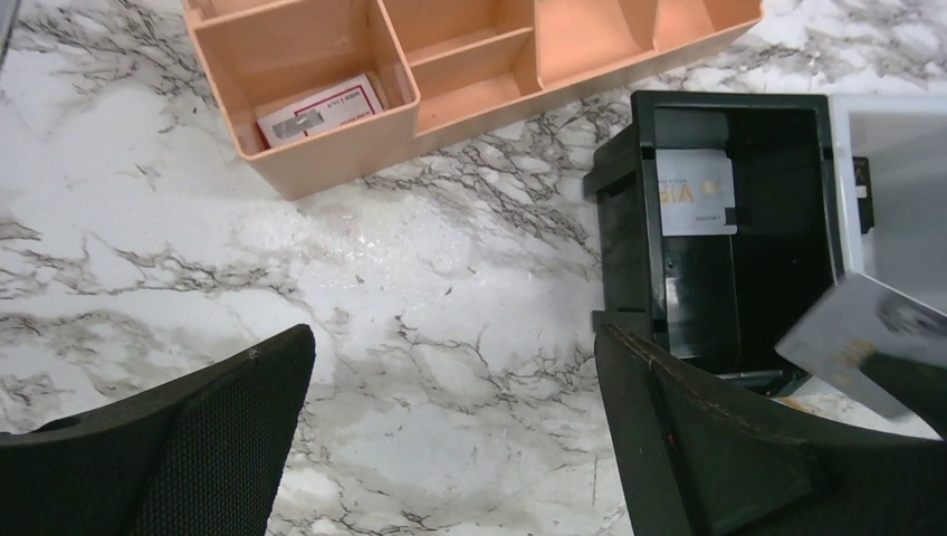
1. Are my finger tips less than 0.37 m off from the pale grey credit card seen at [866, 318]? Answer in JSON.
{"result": true}
